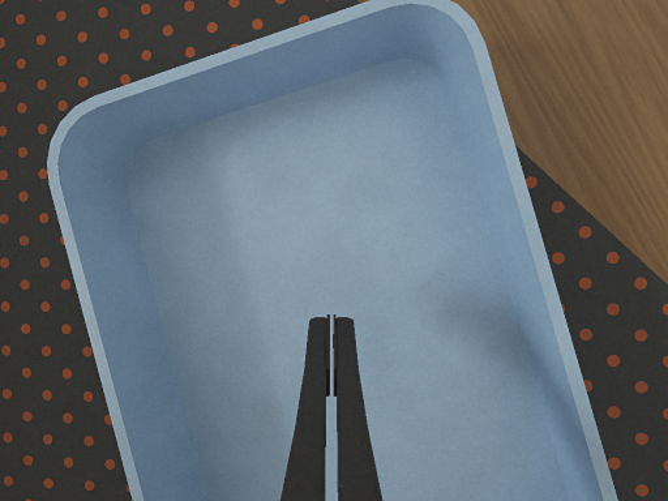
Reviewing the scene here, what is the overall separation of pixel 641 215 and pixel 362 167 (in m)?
0.097

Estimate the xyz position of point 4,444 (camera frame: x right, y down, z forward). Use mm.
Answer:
(-134, 79, 178)

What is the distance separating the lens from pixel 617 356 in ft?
0.494

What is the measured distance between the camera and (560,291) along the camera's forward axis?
0.501ft

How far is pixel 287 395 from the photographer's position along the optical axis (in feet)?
0.528

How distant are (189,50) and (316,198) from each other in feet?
0.249

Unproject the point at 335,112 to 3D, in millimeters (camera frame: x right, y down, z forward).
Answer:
(1, -50, 158)

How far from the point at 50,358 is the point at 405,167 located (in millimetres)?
158

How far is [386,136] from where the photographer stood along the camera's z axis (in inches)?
6.14

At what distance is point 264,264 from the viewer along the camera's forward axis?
16.2 cm

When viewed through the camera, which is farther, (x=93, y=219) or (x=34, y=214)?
(x=34, y=214)

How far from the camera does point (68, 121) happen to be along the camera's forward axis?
0.433 ft

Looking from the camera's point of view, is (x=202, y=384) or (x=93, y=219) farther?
(x=202, y=384)

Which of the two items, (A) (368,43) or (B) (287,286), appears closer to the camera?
(A) (368,43)

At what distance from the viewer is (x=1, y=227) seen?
0.582 feet

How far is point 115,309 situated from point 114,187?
47mm

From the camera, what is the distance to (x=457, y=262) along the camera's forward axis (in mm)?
154
